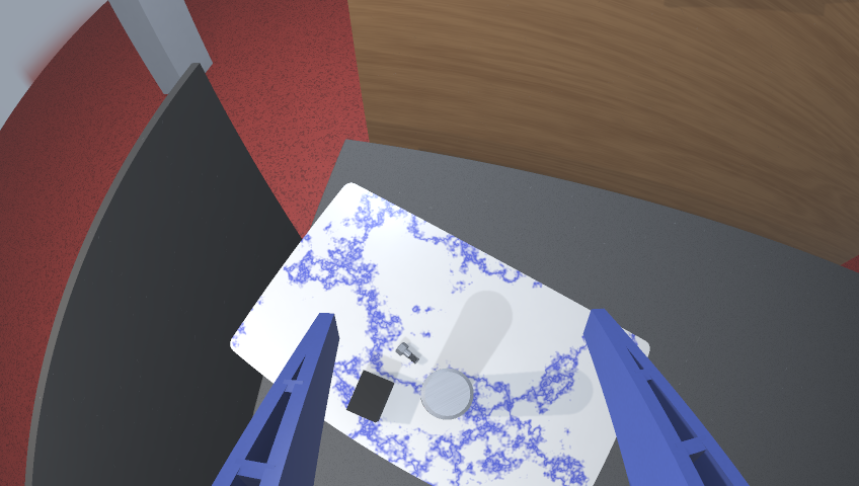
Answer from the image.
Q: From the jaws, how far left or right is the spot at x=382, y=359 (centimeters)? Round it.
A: left: 7 cm
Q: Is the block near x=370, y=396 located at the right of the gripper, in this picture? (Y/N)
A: N
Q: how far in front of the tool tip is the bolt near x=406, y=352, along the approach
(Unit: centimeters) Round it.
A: about 27 cm
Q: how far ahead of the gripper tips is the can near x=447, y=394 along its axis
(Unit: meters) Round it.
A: about 0.15 m
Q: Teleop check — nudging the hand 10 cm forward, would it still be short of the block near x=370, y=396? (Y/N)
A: Y
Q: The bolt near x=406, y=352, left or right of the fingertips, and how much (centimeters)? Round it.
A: left: 4 cm
